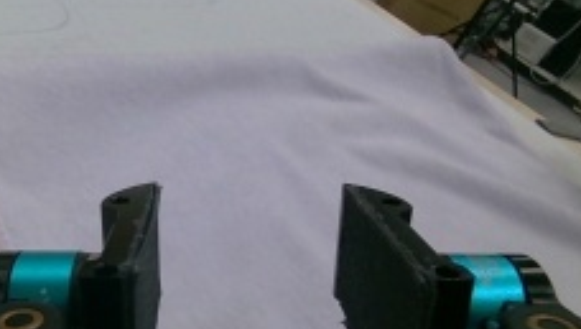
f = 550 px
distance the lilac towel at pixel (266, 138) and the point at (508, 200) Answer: I'd say 14.9 centimeters.
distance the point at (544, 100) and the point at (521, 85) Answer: I'd say 13.7 centimeters.
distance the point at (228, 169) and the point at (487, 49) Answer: I'd say 313.6 centimeters.
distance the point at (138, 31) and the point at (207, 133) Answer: I'd say 9.6 centimeters.
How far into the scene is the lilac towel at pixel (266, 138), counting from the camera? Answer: 26.1 centimeters.
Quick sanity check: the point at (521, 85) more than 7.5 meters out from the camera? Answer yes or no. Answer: no
